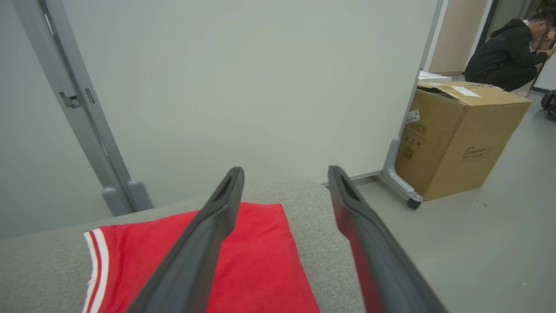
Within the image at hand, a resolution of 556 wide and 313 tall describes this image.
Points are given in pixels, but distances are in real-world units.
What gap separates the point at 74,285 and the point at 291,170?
0.591 metres

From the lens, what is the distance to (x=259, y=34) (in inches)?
20.20

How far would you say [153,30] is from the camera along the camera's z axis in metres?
0.447

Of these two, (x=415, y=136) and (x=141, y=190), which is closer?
(x=141, y=190)

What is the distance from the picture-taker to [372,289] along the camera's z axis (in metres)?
0.064

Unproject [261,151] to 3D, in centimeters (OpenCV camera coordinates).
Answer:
(-5.4, -1.4, 67.0)

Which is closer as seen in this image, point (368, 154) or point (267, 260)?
point (267, 260)

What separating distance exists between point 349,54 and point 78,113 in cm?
69.4

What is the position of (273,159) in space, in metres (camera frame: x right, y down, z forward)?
(-0.015, 0.014, 0.697)

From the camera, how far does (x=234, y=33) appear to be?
0.498 metres

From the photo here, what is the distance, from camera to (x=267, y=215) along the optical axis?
0.238 metres

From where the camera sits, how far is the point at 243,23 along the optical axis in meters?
0.493

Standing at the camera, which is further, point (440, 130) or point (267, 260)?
point (440, 130)

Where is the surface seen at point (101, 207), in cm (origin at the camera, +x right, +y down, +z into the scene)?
(-49.9, 14.6, 58.8)

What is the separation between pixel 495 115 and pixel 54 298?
1.094 meters

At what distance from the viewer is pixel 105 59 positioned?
444 millimetres

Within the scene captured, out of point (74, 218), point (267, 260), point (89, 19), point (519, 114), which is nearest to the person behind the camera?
point (267, 260)

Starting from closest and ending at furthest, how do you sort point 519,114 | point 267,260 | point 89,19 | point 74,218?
point 267,260, point 89,19, point 74,218, point 519,114

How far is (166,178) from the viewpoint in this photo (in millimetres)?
616

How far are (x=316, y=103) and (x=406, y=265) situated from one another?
62.0 centimetres

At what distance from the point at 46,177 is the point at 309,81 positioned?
2.381 feet

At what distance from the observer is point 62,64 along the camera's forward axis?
0.420 meters

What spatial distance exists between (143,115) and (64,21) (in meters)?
0.226
